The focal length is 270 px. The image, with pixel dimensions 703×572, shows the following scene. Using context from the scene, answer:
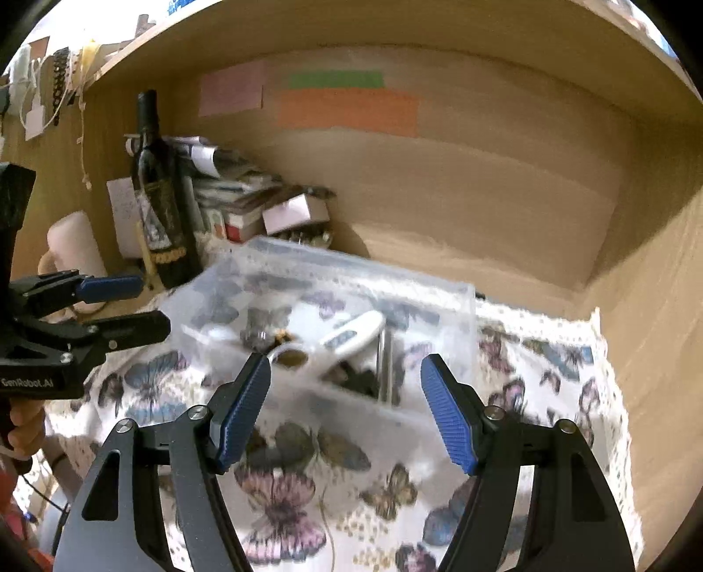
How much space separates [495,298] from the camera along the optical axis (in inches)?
15.05

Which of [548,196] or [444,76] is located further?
[548,196]

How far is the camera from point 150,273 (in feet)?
1.228

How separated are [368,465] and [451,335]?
180 mm

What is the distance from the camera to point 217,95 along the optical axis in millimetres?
342

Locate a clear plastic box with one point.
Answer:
[333,286]

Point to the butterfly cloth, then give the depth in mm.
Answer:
[351,484], 164 mm

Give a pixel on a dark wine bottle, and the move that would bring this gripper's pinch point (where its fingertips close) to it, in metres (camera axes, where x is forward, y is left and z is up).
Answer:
(162, 206), offset (0.148, 0.234, 0.146)

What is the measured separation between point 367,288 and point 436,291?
10.8 centimetres

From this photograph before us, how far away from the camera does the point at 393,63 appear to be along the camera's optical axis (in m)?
0.251

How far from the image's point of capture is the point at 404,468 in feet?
0.573

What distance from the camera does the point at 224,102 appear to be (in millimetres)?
347

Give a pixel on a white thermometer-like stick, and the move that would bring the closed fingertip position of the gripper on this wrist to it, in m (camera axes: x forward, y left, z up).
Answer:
[351,336], offset (0.133, -0.006, -0.007)

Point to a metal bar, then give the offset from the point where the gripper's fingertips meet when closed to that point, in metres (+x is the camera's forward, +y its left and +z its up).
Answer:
(385, 365), offset (0.130, -0.040, -0.036)

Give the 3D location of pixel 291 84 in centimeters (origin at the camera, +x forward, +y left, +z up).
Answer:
(30.7, 7.8, 30.4)

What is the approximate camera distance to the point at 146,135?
0.233m

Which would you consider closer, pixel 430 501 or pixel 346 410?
pixel 430 501

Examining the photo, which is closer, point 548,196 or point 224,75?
point 548,196

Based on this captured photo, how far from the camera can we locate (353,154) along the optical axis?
0.347 m

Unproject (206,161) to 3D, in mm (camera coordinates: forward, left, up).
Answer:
(290, 179, 169)

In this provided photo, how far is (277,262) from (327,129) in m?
0.202

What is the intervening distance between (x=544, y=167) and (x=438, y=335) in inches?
10.43

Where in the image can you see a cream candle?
(74,246)
